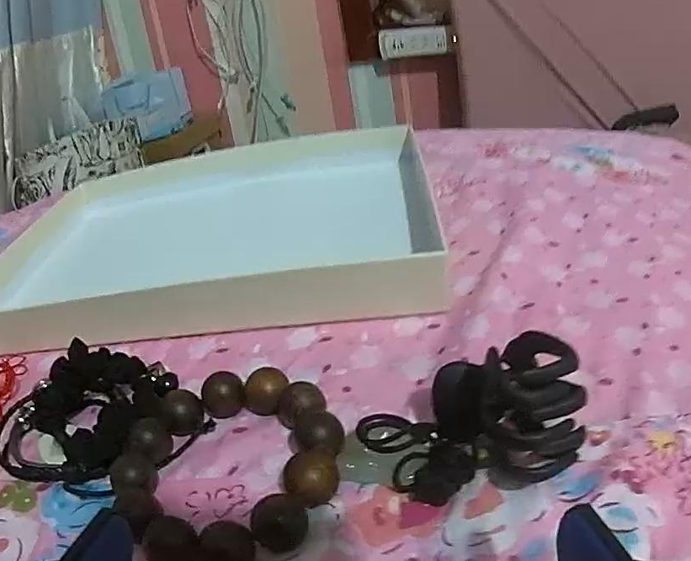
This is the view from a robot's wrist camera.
**Question:** What depth does the camera see the point at <624, 493> at? Roughly is fine. Say it as you would aloud.
**Answer:** fourteen centimetres

**Question:** What depth does the camera see the point at <211, 425> at? Roughly is fine. Say it as you would aloud.
**Answer:** twenty centimetres

**Question:** What depth does the camera see the point at <215, 388> at? Roughly is fine. Say it as you would aloud.
**Answer:** twenty-one centimetres

**Question:** What depth does the camera see the point at <563, 72> at? Roughly is fine. Say it as you would aloud.
**Answer:** ninety-three centimetres

**Question:** What depth does the camera see the point at <344, 287> at? Roughly is fine. Say it as you would aloud.
**Answer:** twenty-five centimetres

**Question:** What depth does the camera see the point at <47, 113> at? Roughly is fine. Say it as you would aloud.
**Answer:** ninety-three centimetres

